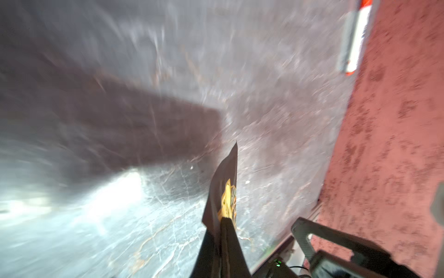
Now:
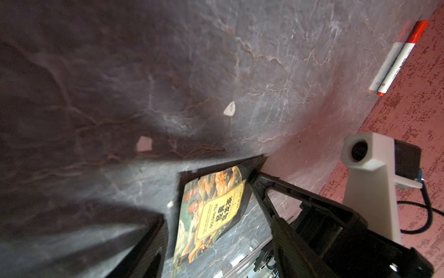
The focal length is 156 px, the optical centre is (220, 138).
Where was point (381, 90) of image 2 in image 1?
[348, 69]
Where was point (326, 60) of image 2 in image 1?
[160, 73]
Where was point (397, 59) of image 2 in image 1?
[355, 29]
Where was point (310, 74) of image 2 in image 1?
[132, 100]
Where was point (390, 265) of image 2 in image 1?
out of view
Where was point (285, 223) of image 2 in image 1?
on the gripper
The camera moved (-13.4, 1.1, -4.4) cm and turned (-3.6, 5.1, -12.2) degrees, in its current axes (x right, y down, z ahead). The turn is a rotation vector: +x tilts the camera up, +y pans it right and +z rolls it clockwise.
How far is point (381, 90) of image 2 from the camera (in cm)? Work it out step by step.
In image 1: (348, 69)
Lens distortion: small
With the camera's turn undone = (348, 69) rotated by (3.6, -5.1, 12.2) degrees = (341, 89)
Disparity in x = 341 − 381 = -40 px
Pixels from centre = 341 − 220 = 121 px
Depth = (focal length × move right − pixels from centre × move ahead) ÷ disparity = (156 × (-13.4) − 121 × (-4.4)) ÷ (-40) = (-2090.4 − (-532.4)) ÷ (-40) = -1558 ÷ (-40) = 39.0 cm
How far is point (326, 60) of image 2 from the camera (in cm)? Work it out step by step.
In image 1: (160, 73)
Lens distortion: small, but non-square pixels can throw off triangulation
Depth ≈ 14.1 cm
